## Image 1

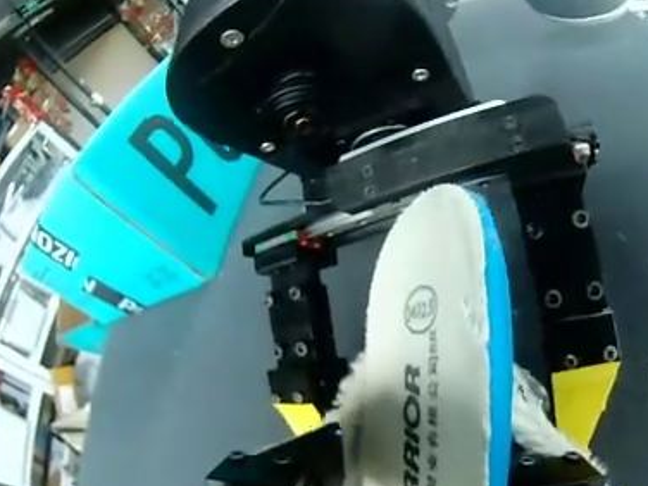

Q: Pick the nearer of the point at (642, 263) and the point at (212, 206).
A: The point at (642, 263)
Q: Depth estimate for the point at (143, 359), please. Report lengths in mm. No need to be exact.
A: Around 293 millimeters
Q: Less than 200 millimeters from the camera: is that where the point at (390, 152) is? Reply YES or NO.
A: YES
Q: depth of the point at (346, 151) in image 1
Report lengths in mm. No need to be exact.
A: Around 119 millimeters
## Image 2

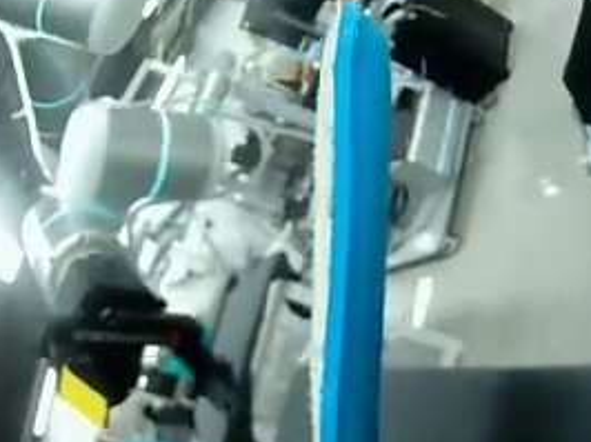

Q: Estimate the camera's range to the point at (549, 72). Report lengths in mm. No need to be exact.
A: Around 1616 millimeters
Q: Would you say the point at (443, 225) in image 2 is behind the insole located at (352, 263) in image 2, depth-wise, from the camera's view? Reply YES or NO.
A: YES
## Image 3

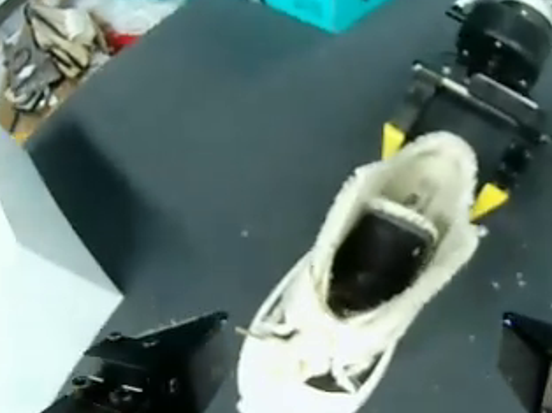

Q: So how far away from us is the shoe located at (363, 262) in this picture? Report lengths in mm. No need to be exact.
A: Around 229 millimeters
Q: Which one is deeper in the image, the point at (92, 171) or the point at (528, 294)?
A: The point at (92, 171)
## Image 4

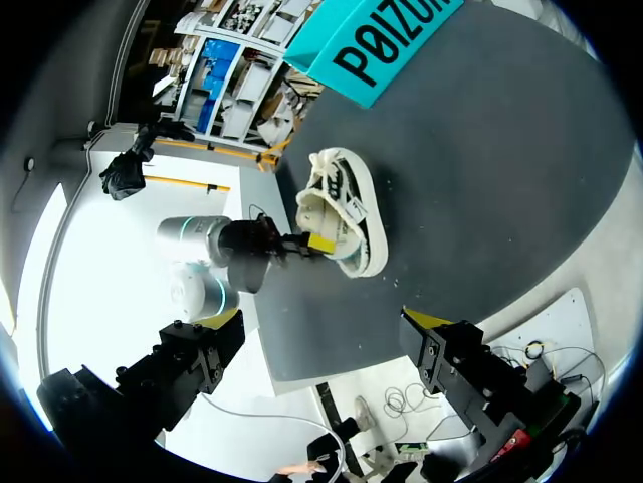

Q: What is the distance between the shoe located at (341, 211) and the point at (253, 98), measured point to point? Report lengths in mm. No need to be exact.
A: Around 2154 millimeters
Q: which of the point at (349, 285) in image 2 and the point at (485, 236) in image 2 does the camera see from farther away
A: The point at (485, 236) in image 2
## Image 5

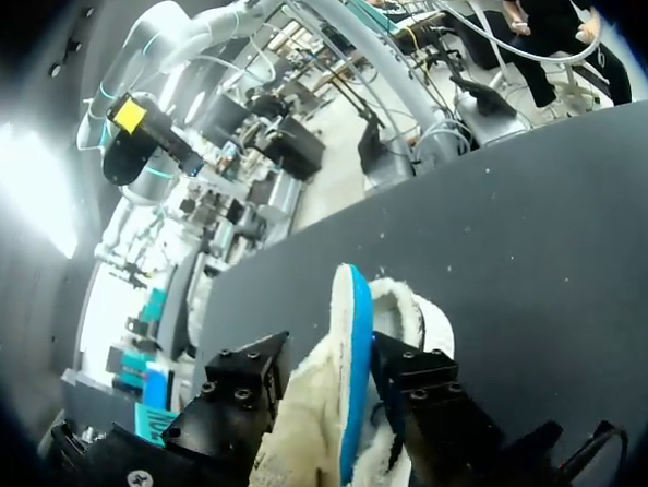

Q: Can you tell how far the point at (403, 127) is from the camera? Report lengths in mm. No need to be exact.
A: Around 1428 millimeters
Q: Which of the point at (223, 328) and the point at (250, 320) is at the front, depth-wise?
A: The point at (250, 320)
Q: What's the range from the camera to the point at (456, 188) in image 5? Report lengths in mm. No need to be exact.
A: Around 188 millimeters
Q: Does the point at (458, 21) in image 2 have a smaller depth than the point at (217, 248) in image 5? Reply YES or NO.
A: YES
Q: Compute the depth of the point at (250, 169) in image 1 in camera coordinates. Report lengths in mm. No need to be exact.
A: Around 363 millimeters
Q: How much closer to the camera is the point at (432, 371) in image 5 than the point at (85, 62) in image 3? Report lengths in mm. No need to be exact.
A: 1260 millimeters
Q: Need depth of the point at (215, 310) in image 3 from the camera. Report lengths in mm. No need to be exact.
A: Around 298 millimeters
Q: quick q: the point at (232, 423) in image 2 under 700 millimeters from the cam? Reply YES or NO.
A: NO
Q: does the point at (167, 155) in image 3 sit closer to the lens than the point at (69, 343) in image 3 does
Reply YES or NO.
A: NO
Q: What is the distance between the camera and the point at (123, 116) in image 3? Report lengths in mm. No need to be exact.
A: Around 411 millimeters
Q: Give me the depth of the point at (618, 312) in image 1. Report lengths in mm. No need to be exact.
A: Around 108 millimeters
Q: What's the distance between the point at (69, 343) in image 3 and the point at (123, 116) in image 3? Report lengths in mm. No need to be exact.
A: Around 256 millimeters
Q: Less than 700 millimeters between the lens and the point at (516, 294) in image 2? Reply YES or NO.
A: NO
